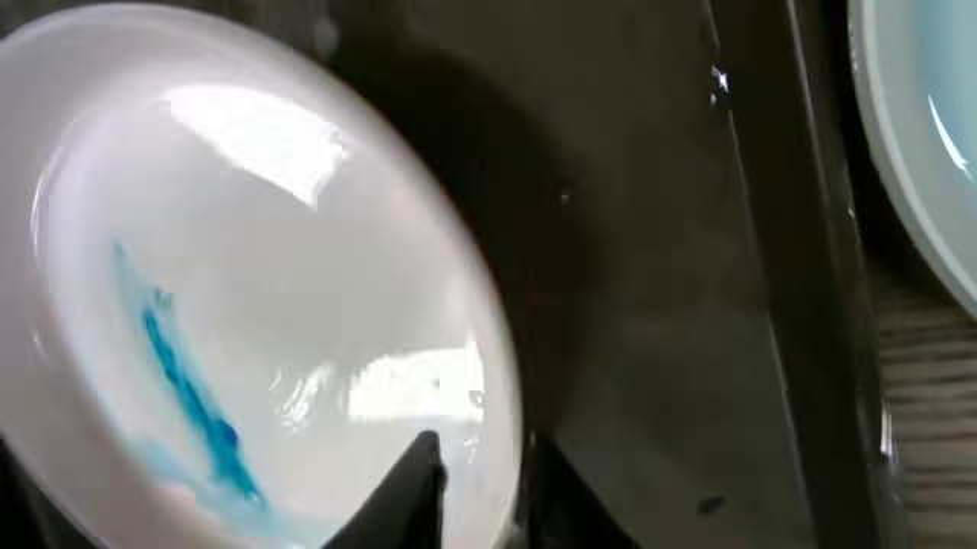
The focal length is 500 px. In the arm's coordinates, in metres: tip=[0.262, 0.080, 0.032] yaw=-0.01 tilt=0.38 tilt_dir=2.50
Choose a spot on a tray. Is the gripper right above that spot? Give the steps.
Tray: pixel (657, 305)
Going straight down, the gripper lands at: (527, 380)
Error right in the picture ≈ 0.030 m
Error up in the picture ≈ 0.021 m
Picture right, in the arm's axes = (cos(yaw), sin(yaw)) = (cos(-0.01), sin(-0.01)) = (1.000, -0.010)
Picture up, in the arm's axes = (-sin(yaw), cos(yaw)) = (0.010, 1.000)
Move = error right × picture right + error up × picture up = 0.030 × (1.000, -0.010) + 0.021 × (0.010, 1.000) = (0.030, 0.021) m
Goal = tip + move = (0.262, 0.080) + (0.030, 0.021) = (0.292, 0.101) m
Distance to move = √(0.030² + 0.021²) = 0.037 m
Lined up (within 0.02 m)? 0.037 ≥ 0.02, so no
